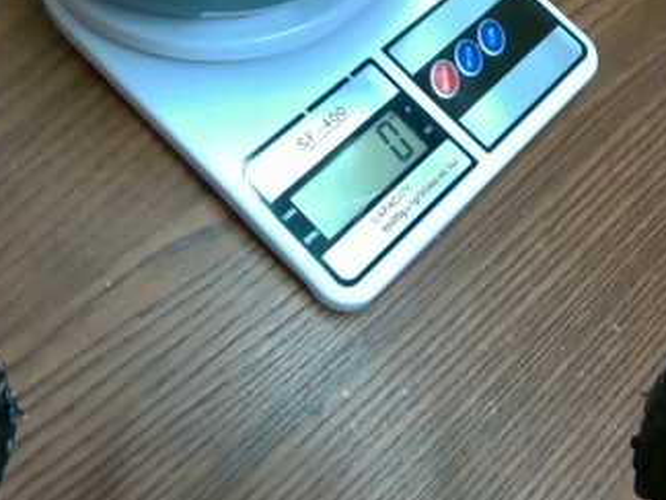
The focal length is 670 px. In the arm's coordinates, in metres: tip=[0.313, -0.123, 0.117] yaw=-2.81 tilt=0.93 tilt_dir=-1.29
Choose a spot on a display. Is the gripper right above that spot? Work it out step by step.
Display: pixel (381, 153)
Going straight down, the gripper lands at: (308, 456)
Error right in the picture ≈ 0.023 m
Error up in the picture ≈ 0.097 m
Picture right, in the arm's axes = (cos(yaw), sin(yaw)) = (cos(-2.81), sin(-2.81)) = (-0.946, -0.326)
Picture up, in the arm's axes = (-sin(yaw), cos(yaw)) = (0.326, -0.946)
Move = error right × picture right + error up × picture up = 0.023 × (-0.946, -0.326) + 0.097 × (0.326, -0.946) = (0.010, -0.099) m
Target = tip + move = (0.313, -0.123) + (0.010, -0.099) = (0.323, -0.222) m
Distance to move = √(0.010² + (-0.099)²) = 0.100 m
Lined up (within 0.02 m)? 0.100 ≥ 0.02, so no
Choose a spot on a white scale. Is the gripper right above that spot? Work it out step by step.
White scale: pixel (352, 101)
Going straight down, the gripper lands at: (308, 456)
Error right in the picture ≈ 0.012 m
Error up in the picture ≈ 0.115 m
Picture right, in the arm's axes = (cos(yaw), sin(yaw)) = (cos(-2.81), sin(-2.81)) = (-0.946, -0.326)
Picture up, in the arm's axes = (-sin(yaw), cos(yaw)) = (0.326, -0.946)
Move = error right × picture right + error up × picture up = 0.012 × (-0.946, -0.326) + 0.115 × (0.326, -0.946) = (0.026, -0.113) m
Target = tip + move = (0.313, -0.123) + (0.026, -0.113) = (0.339, -0.236) m
Distance to move = √(0.026² + (-0.113)²) = 0.116 m
Lined up (within 0.02 m)? 0.116 ≥ 0.02, so no
